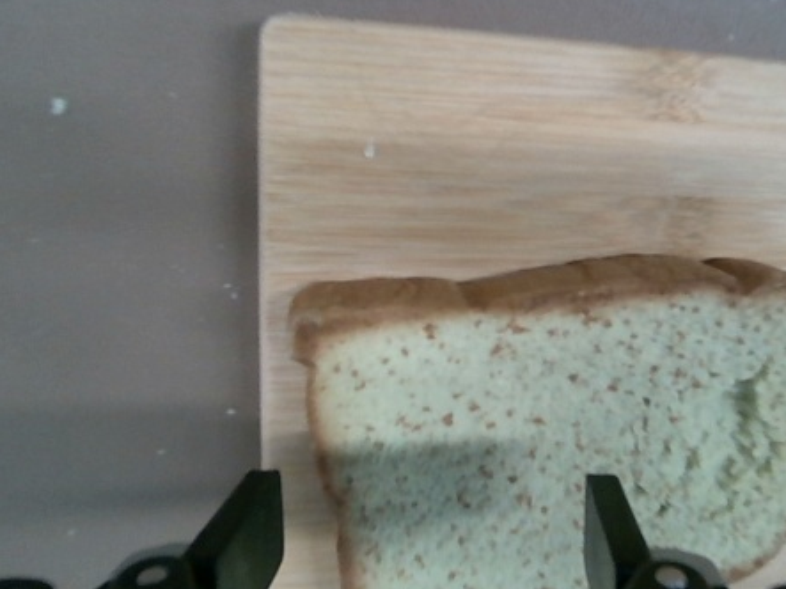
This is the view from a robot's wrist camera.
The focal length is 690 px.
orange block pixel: not in this picture
wrist-cam end effector alignment to the wooden cutting board located at x=497, y=144 (inches; use signs: + is right and down): [+1, -3]
